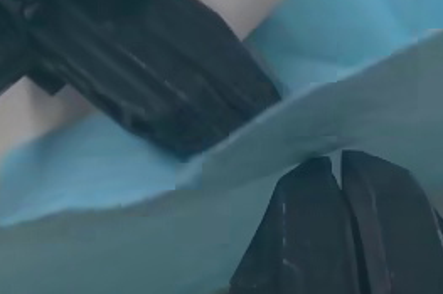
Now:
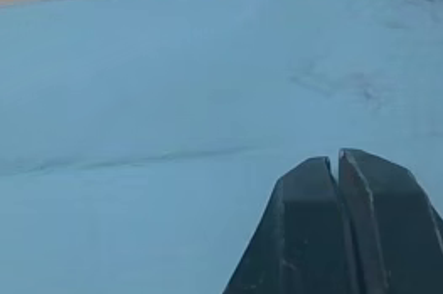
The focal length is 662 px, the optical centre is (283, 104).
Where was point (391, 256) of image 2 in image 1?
on the gripper
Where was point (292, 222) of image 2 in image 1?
on the gripper
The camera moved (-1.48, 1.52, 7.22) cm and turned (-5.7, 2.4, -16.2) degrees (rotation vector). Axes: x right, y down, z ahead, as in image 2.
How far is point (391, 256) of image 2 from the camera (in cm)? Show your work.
Same point in image 1: it moves with the camera, so can't triangulate
Depth by eye: about 6.7 cm
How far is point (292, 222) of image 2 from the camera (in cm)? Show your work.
Same point in image 1: it moves with the camera, so can't triangulate
Depth by eye: about 7.2 cm
